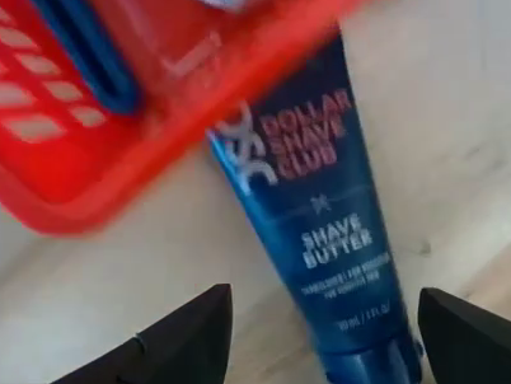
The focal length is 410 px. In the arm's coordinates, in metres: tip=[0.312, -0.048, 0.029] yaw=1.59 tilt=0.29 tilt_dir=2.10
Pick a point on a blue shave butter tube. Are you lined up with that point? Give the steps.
Blue shave butter tube: at (318, 240)
Where the gripper would land: (327, 303)
Gap right in the image ~ -0.002 m
Gap up in the image ~ 0.017 m
Image right, in the arm's axes = (cos(yaw), sin(yaw)) = (cos(1.59), sin(1.59)) = (-0.019, 1.000)
Image up, in the arm's axes = (-sin(yaw), cos(yaw)) = (-1.000, -0.019)
Move = gap right * image right + gap up * image up = -0.002 * (-0.019, 1.000) + 0.017 * (-1.000, -0.019) = (-0.017, -0.002) m
Goal = tip + move = (0.312, -0.048) + (-0.017, -0.002) = (0.295, -0.050) m
Length of the move = sqrt((-0.017)**2 + (-0.002)**2) = 0.017 m
Lined up (within 0.02 m)? 0.017 < 0.02, so yes
